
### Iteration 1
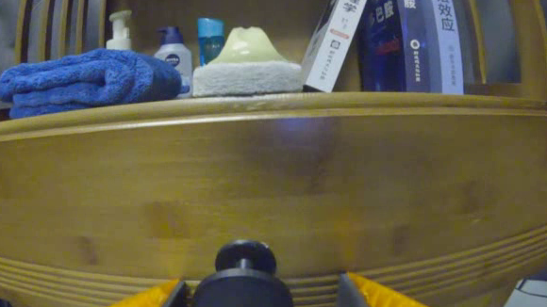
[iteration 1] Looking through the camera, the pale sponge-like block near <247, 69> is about 17.8 cm away.

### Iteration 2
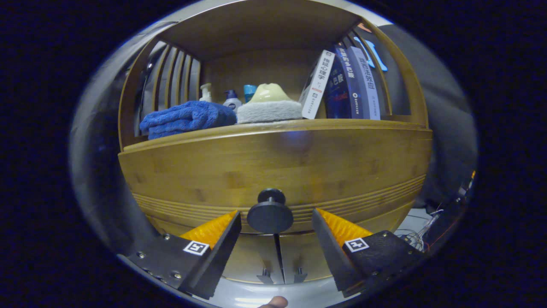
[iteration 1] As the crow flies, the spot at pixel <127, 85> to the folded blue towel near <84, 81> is 4.3 cm.
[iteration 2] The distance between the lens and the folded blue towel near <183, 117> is 17.8 cm.
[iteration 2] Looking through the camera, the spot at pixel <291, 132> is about 12.1 cm away.
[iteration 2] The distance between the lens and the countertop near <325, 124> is 12.5 cm.
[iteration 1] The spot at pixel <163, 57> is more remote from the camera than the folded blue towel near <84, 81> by 21.2 cm.
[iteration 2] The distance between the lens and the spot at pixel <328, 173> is 13.3 cm.
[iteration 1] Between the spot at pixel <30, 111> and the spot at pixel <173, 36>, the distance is 27.8 cm.
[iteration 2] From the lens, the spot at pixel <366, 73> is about 21.7 cm away.
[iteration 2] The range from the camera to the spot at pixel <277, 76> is 42.1 cm.
